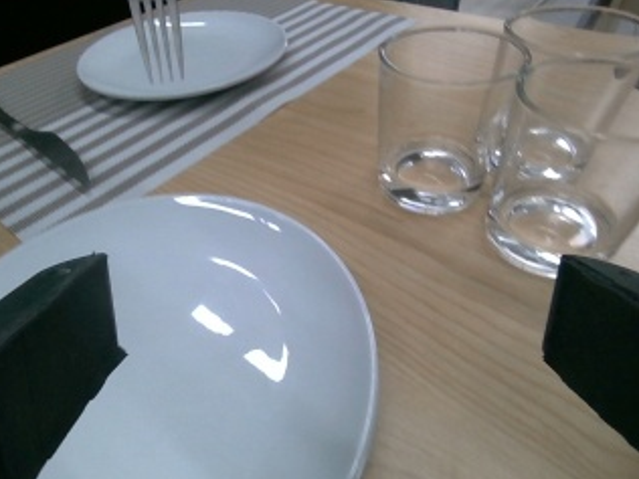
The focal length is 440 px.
[request] checking depth order, the spot at pixel <306, 130> or the small white plate at pixel <209, 49> nearer the camera?
[reply] the spot at pixel <306, 130>
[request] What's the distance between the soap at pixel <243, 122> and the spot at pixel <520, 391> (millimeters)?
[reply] soap not found
[request] For this image, determine the depth of the spot at pixel <7, 227>. [millimeters]
[reply] 268 mm
[request] Based on this photo, what's the distance between the spot at pixel <472, 457> and the knife at pixel <31, 140> (millimeters)?
[reply] 366 mm
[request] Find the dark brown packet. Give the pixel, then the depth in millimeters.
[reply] not in view
